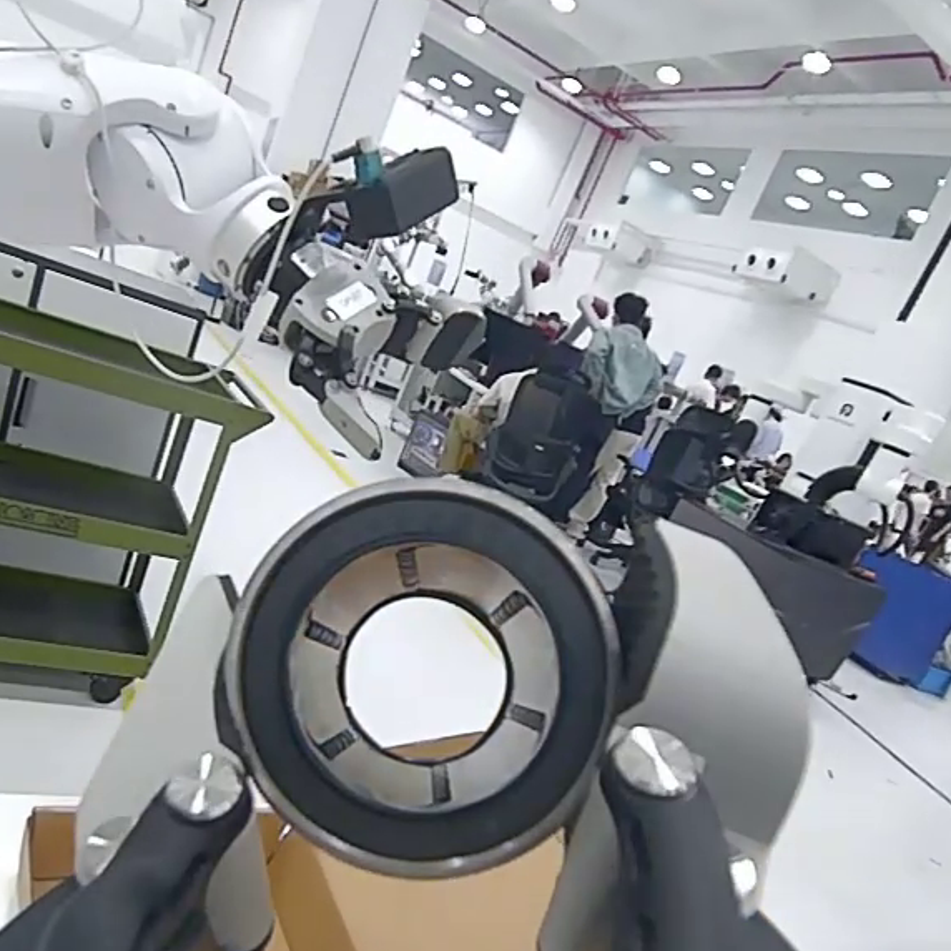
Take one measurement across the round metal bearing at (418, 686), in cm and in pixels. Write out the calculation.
True size ≈ 5.1 cm
Edges: (388, 872), (452, 483)
Size in pixels = √((452 - 388)² + (872 - 483)²) = 394 px
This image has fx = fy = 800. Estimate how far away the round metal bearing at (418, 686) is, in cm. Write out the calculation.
Distance = focal length · true size / size in pixels = 800 · 5.1 / 394 = 10.4 cm
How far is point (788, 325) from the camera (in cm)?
609.2
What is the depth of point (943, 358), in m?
5.259
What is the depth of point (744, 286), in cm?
630.6
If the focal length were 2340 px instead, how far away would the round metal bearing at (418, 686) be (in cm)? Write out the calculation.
Distance = focal length · true size / size in pixels = 2340 · 5.1 / 394 = 30.3 cm
